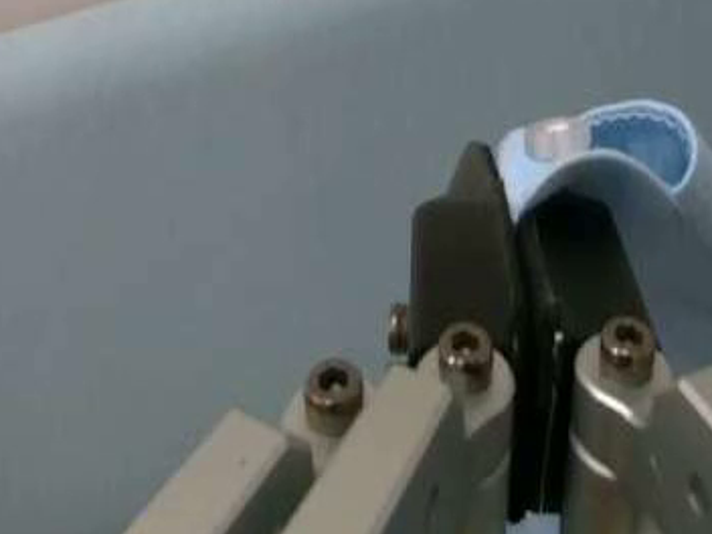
(1) How far is the cloth near <686, 231> from where the picture was taken in cm? Leave out the unit.
Solution: 11.8
(2) What's the camera's distance to the spot at <518, 27> in cm? Leave out the unit.
Solution: 52.6
(3) For the spot at <468, 346> and the spot at <31, 496>, which is farther from the camera?
Solution: spot at <31, 496>
(4) Find the depth of the spot at <284, 330>. Measure in cm. Leave out the unit.
Solution: 60.6
